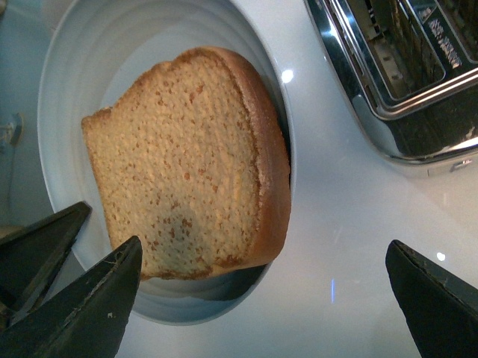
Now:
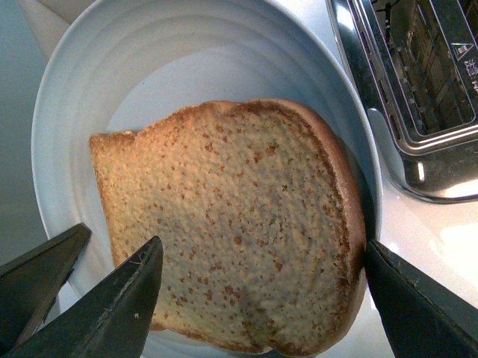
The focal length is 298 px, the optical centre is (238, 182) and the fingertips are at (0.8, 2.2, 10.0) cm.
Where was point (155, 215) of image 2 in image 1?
[131, 173]
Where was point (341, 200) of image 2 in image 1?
[248, 113]
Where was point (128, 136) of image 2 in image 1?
[107, 111]
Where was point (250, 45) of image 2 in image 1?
[194, 18]
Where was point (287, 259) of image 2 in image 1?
[219, 179]
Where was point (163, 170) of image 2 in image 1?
[132, 132]
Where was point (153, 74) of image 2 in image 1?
[127, 60]
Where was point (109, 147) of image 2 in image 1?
[95, 124]
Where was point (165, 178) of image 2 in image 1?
[134, 139]
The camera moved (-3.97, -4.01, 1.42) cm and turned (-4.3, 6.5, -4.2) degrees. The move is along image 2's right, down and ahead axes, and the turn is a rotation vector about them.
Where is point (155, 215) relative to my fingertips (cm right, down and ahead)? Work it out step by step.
In image 1: (131, 173)
Lens distortion: small
With the camera's turn undone = (131, 173) rotated by (4.3, -6.5, 4.2) degrees = (92, 140)
Disparity in y = 140 − 215 = -75 px
Pixels from centre = 140 − 182 = -42 px
Depth = (focal length × move down − pixels from centre × move ahead) / disparity = (298 × (-4.01) − (-42) × 1.42) / (-75) = (-1194.98 − (-59.64)) / (-75) = -1135.34 / (-75) = 15.1 cm
Right of the camera = (x − centre x) × depth / focal length = (155 − 238) × 15.1 / 298 = -4.2 cm
Down from the camera = (y − centre y) × depth / focal length = (215 − 182) × 15.1 / 298 = 1.7 cm
Offset = (right, down, depth) − fingertips = (-4.2, 1.7, 15.1) − (0.8, 2.2, 10.0) = (-5.0, -0.5, 5.1) cm
Between the fingers? no
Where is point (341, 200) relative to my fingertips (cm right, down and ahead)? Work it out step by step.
In image 1: (248, 113)
Lens distortion: small
With the camera's turn undone = (248, 113) rotated by (4.3, -6.5, 4.2) degrees = (220, 89)
Disparity in x = 220 − 341 = -121 px
Pixels from centre = 220 − 238 = -18 px
Depth = (focal length × move right − pixels from centre × move ahead) / disparity = (298 × (-3.97) − (-18) × 1.42) / (-121) = (-1183.06 − (-25.56)) / (-121) = -1157.5 / (-121) = 9.6 cm
Right of the camera = (x − centre x) × depth / focal length = (341 − 238) × 9.6 / 298 = 3.3 cm
Down from the camera = (y − centre y) × depth / focal length = (200 − 182) × 9.6 / 298 = 0.6 cm
Offset = (right, down, depth) − fingertips = (3.3, 0.6, 9.6) − (0.8, 2.2, 10.0) = (2.5, -1.6, -0.4) cm
Between the fingers? maybe
